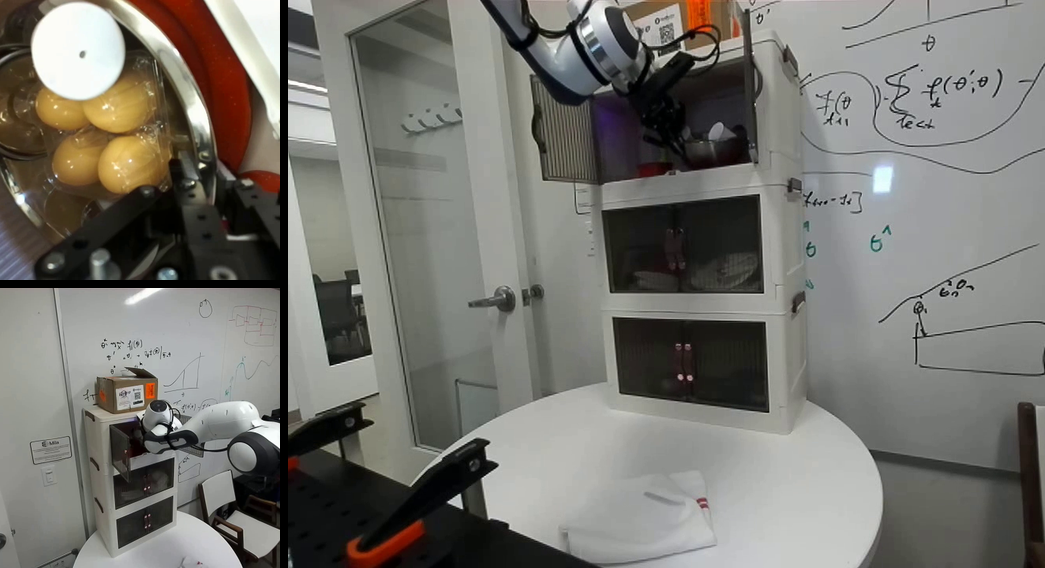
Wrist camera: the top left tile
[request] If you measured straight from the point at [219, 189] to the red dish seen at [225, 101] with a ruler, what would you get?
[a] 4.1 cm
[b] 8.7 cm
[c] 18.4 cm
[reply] [b]
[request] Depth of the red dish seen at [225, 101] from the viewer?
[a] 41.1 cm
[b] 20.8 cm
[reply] [b]
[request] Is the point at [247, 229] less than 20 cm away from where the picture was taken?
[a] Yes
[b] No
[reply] [a]
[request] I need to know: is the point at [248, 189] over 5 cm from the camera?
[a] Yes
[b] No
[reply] [a]
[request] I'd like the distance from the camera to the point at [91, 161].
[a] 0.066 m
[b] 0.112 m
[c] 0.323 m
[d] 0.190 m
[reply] [d]
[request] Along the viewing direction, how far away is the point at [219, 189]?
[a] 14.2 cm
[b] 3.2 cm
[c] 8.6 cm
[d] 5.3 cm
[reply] [a]
